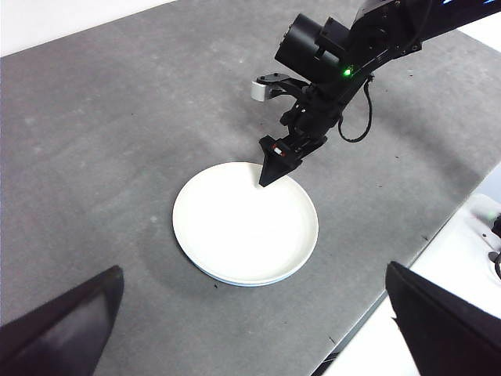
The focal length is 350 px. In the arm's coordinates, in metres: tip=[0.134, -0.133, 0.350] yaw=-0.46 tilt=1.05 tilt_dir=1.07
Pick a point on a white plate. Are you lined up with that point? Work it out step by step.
White plate: pixel (249, 234)
Going straight down, the gripper lands: below the picture
Error right in the picture: about 0.008 m
Error up in the picture: about 0.214 m
Picture right, in the arm's axes = (cos(yaw), sin(yaw)) = (cos(-0.46), sin(-0.46)) = (0.896, -0.444)
Picture up, in the arm's axes = (-sin(yaw), cos(yaw)) = (0.444, 0.896)
Move = error right * picture right + error up * picture up = 0.008 * (0.896, -0.444) + 0.214 * (0.444, 0.896) = (0.102, 0.188) m
Target = tip + move = (0.134, -0.133) + (0.102, 0.188) = (0.236, 0.055) m
Distance to move = sqrt(0.102^2 + 0.188^2) = 0.214 m
Lined up (within 0.02 m)? 0.214 >= 0.02, so no
